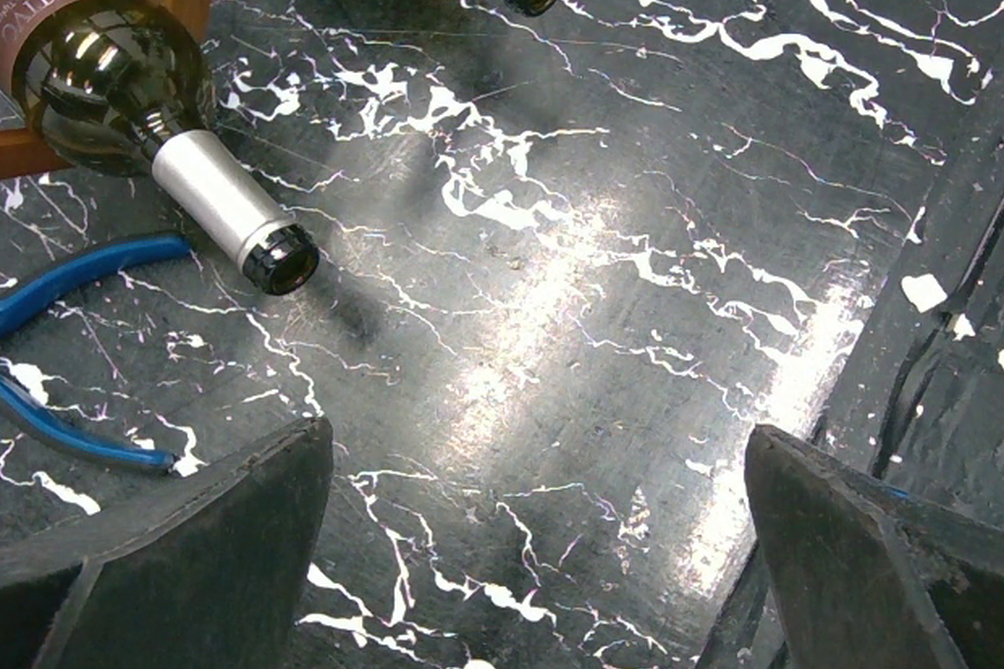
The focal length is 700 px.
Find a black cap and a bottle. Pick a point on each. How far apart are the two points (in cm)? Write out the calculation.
Black cap: pixel (280, 262), depth ≈ 26.1 cm
Bottle: pixel (86, 52), depth ≈ 26.2 cm
Gap in the image plane ≈ 10.9 cm
Depth gap = 26.2 − 26.1 = 0.1 cm
Total distance = √(gap in the image plane² + depth gap²) = √(10.9² + 0.1²) = 10.9 cm
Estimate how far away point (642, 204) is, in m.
0.352
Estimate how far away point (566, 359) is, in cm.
33.8
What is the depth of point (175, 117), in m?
0.274
